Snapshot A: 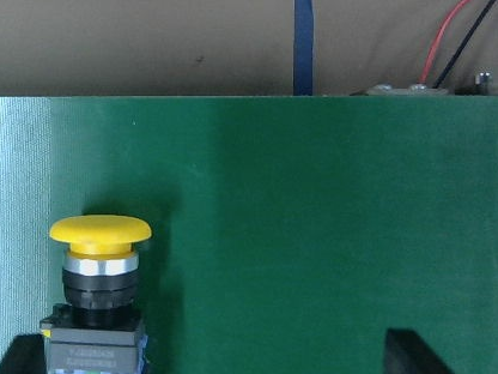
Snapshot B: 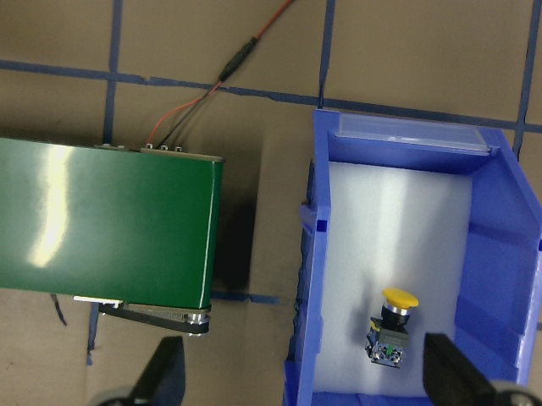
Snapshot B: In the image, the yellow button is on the right.
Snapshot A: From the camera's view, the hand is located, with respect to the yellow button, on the right.
